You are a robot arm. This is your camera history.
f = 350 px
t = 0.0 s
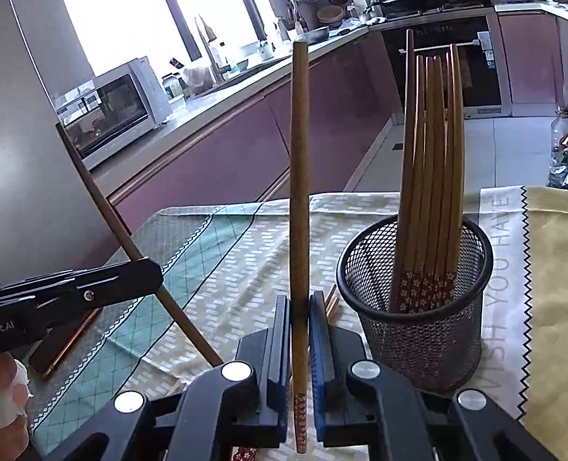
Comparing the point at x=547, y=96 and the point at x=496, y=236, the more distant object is the point at x=547, y=96.
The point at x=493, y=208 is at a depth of thirty-one centimetres.
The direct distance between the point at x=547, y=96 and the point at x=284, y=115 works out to one hundred eighty-three centimetres.
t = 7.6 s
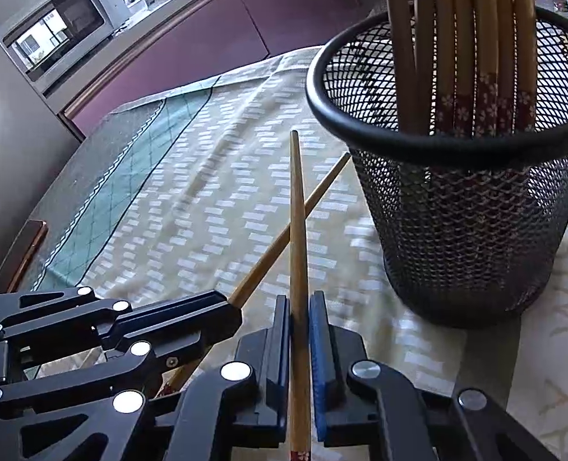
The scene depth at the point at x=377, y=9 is one hundred ninety-four centimetres.
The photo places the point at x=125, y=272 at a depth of twenty-three centimetres.
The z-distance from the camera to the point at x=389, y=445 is six centimetres.
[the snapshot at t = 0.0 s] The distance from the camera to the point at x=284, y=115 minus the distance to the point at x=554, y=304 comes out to one hundred twelve centimetres.
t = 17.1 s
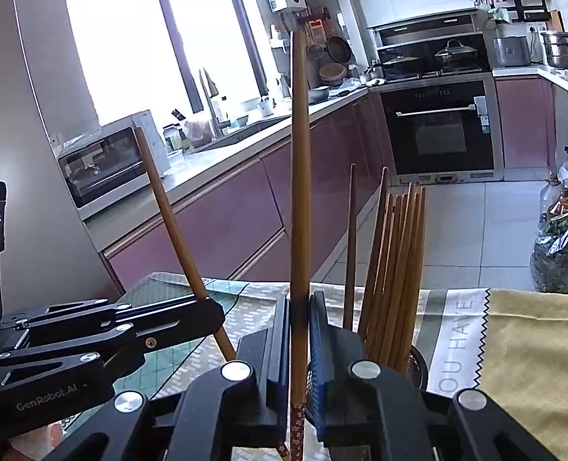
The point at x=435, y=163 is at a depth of two hundred twenty-eight centimetres.
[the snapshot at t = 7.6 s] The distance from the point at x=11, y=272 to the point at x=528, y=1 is forty-nine centimetres.
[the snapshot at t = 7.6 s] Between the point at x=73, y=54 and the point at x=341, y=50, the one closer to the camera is the point at x=341, y=50.
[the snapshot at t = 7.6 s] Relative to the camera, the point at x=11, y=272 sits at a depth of thirty-one centimetres.
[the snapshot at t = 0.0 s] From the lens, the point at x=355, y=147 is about one hundred eighty-nine centimetres away.
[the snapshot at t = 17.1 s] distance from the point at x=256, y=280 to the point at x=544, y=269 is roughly one hundred twelve centimetres
